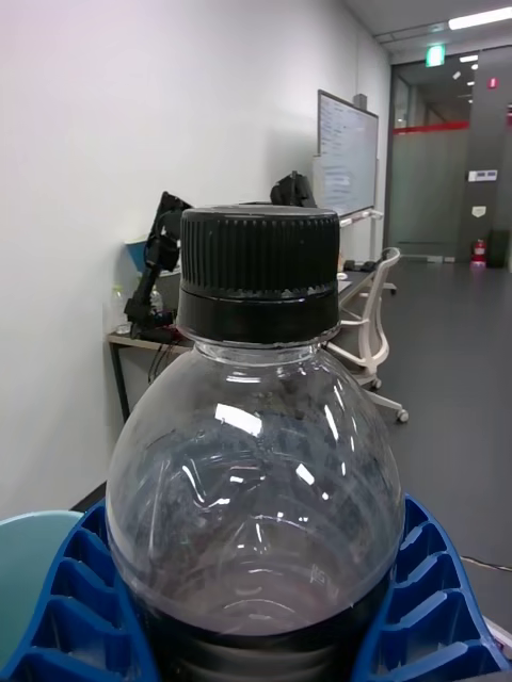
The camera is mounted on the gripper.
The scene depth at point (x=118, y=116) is 5.7 ft.
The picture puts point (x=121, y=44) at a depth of 5.6 ft.
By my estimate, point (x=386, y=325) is 12.4 ft from the camera.
